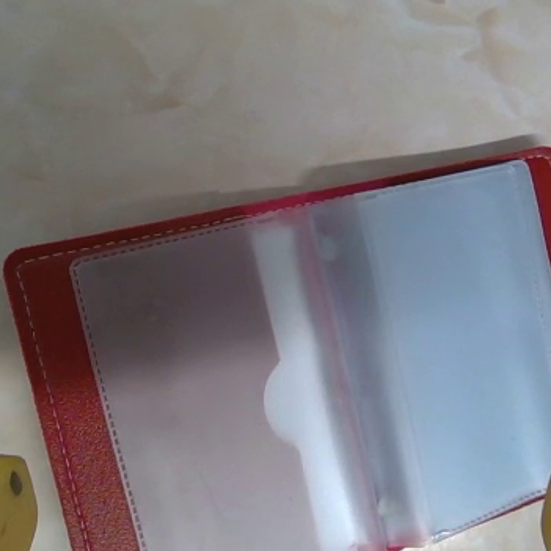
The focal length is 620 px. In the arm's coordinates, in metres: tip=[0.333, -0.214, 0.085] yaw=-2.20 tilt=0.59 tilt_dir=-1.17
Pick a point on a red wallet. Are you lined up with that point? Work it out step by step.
Red wallet: pixel (300, 386)
Where the gripper would land: (209, 415)
Gap right in the picture: about 0.024 m
Gap up in the picture: about 0.006 m
Picture right, in the arm's axes = (cos(yaw), sin(yaw)) = (cos(-2.20), sin(-2.20)) = (-0.589, -0.808)
Picture up, in the arm's axes = (-sin(yaw), cos(yaw)) = (0.808, -0.589)
Move = gap right * picture right + gap up * picture up = 0.024 * (-0.589, -0.808) + 0.006 * (0.808, -0.589) = (-0.009, -0.023) m
Target = tip + move = (0.333, -0.214) + (-0.009, -0.023) = (0.324, -0.237) m
Distance to move = sqrt((-0.009)^2 + (-0.023)^2) = 0.025 m
Lined up (within 0.02 m)? 0.025 >= 0.02, so no
